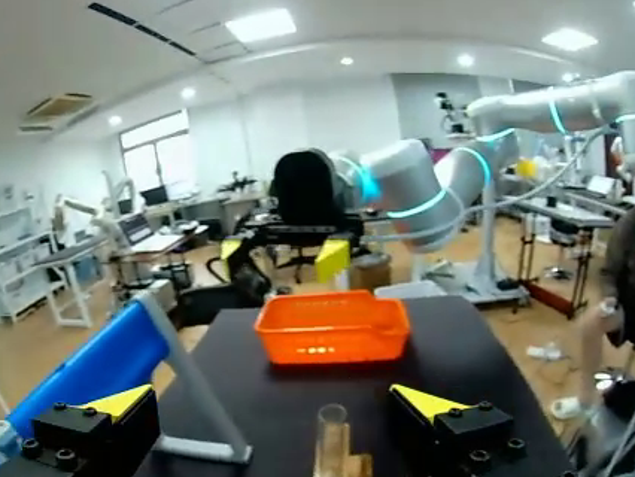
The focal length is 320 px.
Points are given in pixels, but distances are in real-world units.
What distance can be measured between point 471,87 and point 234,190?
462.6 centimetres

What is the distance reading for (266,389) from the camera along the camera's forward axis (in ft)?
1.71

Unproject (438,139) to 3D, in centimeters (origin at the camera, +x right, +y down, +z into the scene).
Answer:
(218.1, -177.6, 515.3)

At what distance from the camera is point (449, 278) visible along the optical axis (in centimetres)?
244.4

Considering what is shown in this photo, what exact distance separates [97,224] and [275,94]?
380.4 cm

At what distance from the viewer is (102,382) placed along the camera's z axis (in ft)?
0.67

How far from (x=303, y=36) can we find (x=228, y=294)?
3169mm

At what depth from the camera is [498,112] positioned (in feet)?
1.99

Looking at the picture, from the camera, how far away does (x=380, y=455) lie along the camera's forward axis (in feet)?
1.18

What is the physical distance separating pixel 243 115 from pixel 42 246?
3931mm

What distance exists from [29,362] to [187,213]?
3.90 meters

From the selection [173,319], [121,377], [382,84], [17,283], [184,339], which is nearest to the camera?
[121,377]

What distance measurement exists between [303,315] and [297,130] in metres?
4.91

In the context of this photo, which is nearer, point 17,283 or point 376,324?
point 376,324

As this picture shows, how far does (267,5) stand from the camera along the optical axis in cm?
224.9

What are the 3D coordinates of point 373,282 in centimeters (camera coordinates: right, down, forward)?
(45.3, 34.5, 250.5)

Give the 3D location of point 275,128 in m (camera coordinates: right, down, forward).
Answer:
(-0.676, -1.890, 5.178)

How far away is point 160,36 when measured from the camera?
226.8 cm

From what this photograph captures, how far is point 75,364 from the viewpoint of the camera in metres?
0.18

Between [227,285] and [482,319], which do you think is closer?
[482,319]

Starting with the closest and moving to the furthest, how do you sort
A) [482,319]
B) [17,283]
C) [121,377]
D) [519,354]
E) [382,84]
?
[121,377] < [482,319] < [519,354] < [17,283] < [382,84]

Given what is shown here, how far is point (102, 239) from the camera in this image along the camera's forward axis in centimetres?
280.1

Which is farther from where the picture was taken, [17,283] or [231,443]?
[17,283]
